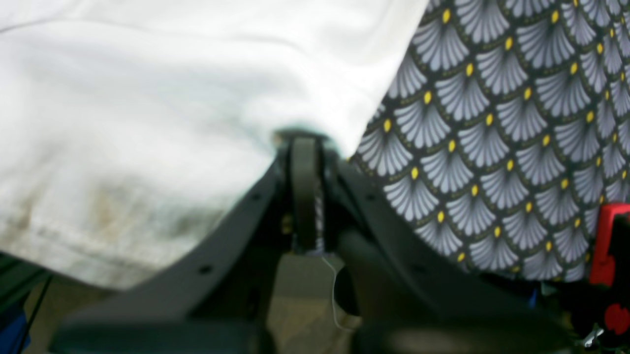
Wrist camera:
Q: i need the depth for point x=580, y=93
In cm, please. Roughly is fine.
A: approximately 15 centimetres
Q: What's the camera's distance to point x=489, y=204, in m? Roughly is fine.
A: approximately 0.15 metres
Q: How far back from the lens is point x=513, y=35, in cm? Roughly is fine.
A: approximately 14 centimetres
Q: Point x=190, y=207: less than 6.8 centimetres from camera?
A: no
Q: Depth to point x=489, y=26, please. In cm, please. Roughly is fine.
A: approximately 14 centimetres
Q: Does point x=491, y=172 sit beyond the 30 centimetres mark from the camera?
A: no
